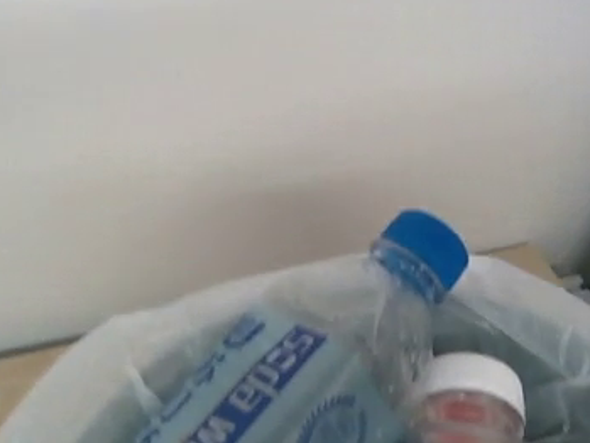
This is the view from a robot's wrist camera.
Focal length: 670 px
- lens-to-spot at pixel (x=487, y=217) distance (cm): 60.7
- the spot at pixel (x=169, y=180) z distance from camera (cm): 49.0
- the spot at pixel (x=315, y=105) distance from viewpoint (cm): 47.5
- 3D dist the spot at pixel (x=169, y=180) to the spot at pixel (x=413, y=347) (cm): 30.8
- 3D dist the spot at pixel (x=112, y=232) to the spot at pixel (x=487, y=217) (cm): 33.0
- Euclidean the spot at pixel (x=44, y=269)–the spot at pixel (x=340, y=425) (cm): 38.6
